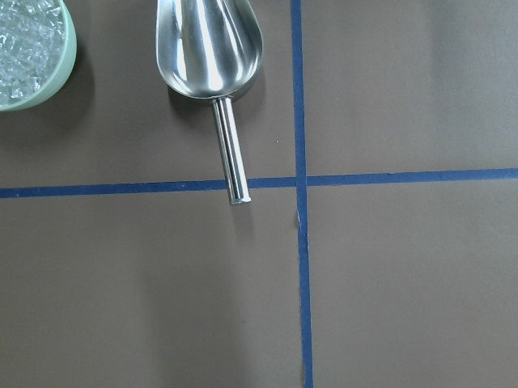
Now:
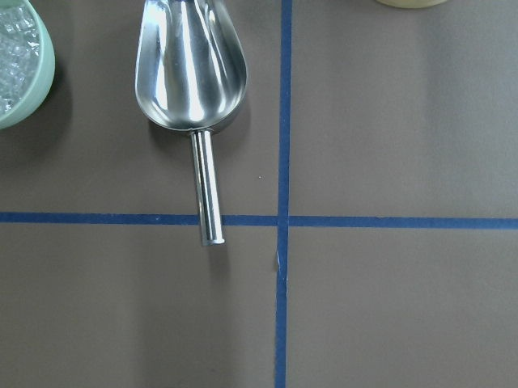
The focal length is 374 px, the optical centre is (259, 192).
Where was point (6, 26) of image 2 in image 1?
[28, 7]
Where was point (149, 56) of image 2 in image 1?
[166, 30]
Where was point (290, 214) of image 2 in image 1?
[307, 175]
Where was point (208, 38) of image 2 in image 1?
[222, 9]
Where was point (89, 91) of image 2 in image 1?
[109, 68]
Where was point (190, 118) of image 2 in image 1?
[210, 88]
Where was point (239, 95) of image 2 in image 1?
[255, 63]
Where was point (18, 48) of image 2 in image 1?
[41, 27]
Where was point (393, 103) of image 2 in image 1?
[401, 64]
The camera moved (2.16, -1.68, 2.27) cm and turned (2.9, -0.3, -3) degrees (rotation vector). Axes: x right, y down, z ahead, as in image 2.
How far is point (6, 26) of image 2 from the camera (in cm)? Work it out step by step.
Same point in image 1: (28, 7)
Lens distortion: small
Without the rotation = (28, 7) rotated by (-2.9, 0.3, 3) degrees = (45, 19)
Shift in x = 45 - 6 = 39 px
Pixels from centre = 45 - 259 = -214 px
Depth = (focal length · move right - pixels from centre · move ahead) / shift = (374 · 2.16 - (-214) · 2.27) / 39 = (807.84 - (-485.78)) / 39 = 1293.62 / 39 = 33.2 cm
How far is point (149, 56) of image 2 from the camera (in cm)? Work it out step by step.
Same point in image 1: (166, 30)
Lens distortion: small
Without the rotation = (166, 30) rotated by (-2.9, 0.3, 3) degrees = (178, 48)
Shift in x = 178 - 149 = 29 px
Pixels from centre = 178 - 259 = -81 px
Depth = (focal length · move right - pixels from centre · move ahead) / shift = (374 · 2.16 - (-81) · 2.27) / 29 = (807.84 - (-183.87)) / 29 = 991.71 / 29 = 34.2 cm
